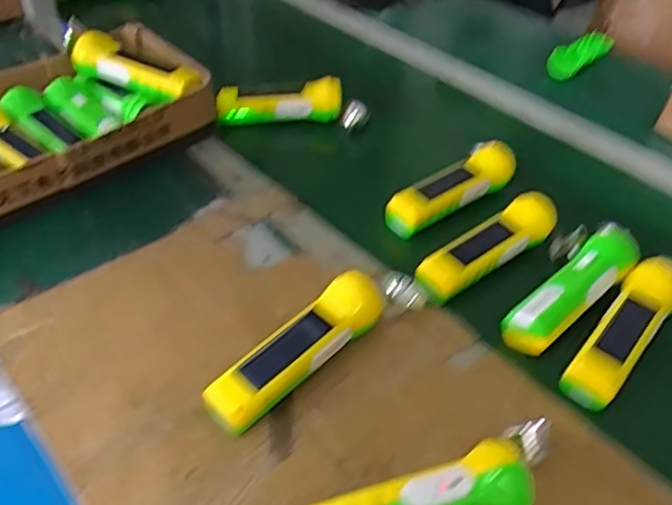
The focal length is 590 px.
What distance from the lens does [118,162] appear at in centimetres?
67.4

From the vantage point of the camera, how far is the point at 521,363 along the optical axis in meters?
0.533

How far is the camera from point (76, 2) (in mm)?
1070

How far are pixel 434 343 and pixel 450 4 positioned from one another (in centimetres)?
117.9

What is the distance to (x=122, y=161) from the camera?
2.222 feet

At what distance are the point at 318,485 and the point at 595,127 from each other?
0.729 metres

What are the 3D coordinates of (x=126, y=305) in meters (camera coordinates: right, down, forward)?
(-0.194, 0.049, 0.549)

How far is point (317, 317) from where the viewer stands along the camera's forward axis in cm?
50.8

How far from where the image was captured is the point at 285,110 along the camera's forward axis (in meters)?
0.782

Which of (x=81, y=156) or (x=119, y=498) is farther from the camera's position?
(x=81, y=156)

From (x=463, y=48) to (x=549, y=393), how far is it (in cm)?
127.7

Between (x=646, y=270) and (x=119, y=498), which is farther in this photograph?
(x=646, y=270)

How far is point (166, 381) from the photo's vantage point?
491 millimetres

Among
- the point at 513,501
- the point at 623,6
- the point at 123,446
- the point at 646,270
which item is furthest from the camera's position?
the point at 623,6

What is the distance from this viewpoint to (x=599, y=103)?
910 millimetres

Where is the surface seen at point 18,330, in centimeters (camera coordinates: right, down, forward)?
(-27.8, 6.9, 51.8)

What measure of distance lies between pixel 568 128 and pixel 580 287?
17.31 inches

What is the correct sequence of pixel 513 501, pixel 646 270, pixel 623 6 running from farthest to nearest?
pixel 623 6
pixel 646 270
pixel 513 501

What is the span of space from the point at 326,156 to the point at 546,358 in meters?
0.422

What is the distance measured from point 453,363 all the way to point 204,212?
31.7 centimetres

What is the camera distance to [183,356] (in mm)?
514

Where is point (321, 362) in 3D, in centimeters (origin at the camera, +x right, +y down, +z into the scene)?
(-1.2, 9.1, 48.9)

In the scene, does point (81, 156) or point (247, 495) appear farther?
point (81, 156)
